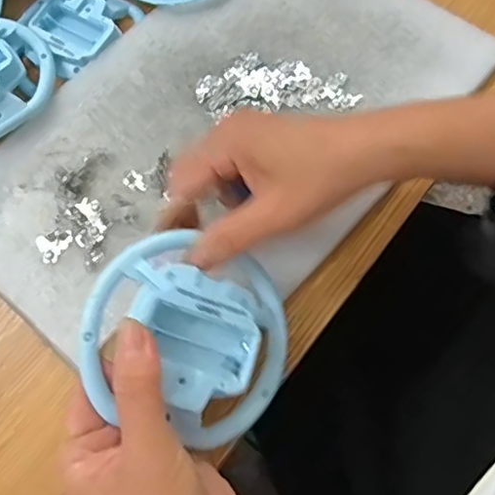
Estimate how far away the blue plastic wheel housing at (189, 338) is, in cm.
28.6
